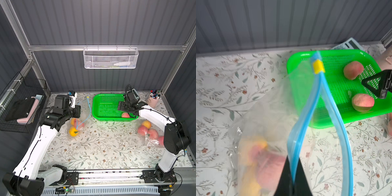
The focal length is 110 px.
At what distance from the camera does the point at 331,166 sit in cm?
35.9

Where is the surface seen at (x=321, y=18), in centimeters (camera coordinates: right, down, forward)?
(12.1, -32.2, 47.7)

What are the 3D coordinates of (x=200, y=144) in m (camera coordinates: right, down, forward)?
(-0.274, 0.128, 0.322)

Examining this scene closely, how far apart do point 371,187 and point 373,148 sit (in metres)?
0.115

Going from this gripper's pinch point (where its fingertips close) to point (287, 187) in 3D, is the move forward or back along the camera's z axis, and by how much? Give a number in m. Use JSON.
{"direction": "back", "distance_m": 0.033}

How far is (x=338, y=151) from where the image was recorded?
1.258ft

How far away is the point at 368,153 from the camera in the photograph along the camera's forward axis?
1.305 ft

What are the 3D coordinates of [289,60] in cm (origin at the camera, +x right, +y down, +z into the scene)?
(-1.5, -12.1, 37.9)

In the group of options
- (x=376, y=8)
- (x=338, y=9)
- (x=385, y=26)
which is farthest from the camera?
(x=385, y=26)

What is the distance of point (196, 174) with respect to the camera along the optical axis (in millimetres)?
294

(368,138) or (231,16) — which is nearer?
(231,16)

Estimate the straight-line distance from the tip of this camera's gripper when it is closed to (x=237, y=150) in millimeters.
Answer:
304

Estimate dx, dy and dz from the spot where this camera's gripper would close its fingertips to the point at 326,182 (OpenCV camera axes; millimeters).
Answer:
(99, 195, 243)

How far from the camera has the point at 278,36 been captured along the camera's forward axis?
485 mm

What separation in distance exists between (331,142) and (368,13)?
583 mm

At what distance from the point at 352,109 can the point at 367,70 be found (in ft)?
0.570

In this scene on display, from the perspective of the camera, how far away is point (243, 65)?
17.88 inches

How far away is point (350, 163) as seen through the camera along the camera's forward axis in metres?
0.111

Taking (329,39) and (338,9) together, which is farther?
(329,39)

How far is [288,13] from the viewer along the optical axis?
0.416 m

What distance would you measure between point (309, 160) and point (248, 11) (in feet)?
1.681

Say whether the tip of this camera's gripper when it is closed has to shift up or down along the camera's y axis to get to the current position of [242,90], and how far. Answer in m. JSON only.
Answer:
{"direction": "up", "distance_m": 0.075}

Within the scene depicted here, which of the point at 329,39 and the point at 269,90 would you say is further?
the point at 329,39

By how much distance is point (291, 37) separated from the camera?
0.509 meters

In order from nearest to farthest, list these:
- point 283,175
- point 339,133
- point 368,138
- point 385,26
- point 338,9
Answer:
point 283,175
point 339,133
point 368,138
point 338,9
point 385,26

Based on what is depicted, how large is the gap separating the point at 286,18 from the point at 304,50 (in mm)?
164

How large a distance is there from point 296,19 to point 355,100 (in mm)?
379
